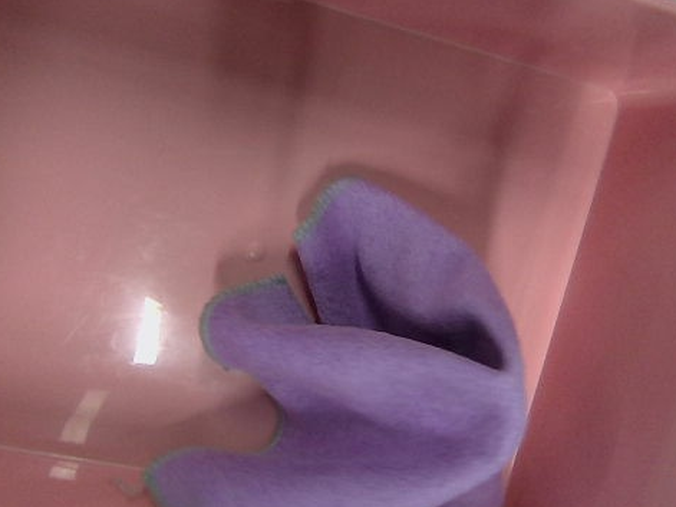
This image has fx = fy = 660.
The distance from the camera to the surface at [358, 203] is 29cm.
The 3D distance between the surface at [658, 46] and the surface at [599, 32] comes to 2cm.
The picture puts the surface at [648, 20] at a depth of 21cm.
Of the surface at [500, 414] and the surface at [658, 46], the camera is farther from the surface at [500, 414].
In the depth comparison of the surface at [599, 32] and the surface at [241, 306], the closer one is the surface at [599, 32].
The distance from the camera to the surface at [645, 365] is 27cm.
